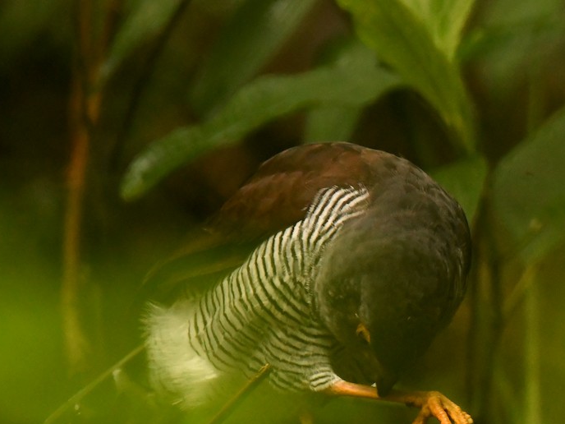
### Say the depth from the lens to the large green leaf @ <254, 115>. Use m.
Somewhere near 0.859 m.

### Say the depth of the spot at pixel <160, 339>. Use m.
Somewhere near 0.955 m.

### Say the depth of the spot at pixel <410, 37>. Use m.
Somewhere near 0.831 m.

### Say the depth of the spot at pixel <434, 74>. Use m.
Somewhere near 0.863 m.

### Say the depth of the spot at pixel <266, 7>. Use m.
Somewhere near 1.047 m.

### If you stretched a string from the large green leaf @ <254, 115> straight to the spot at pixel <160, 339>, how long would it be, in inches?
About 6.6 in apart.

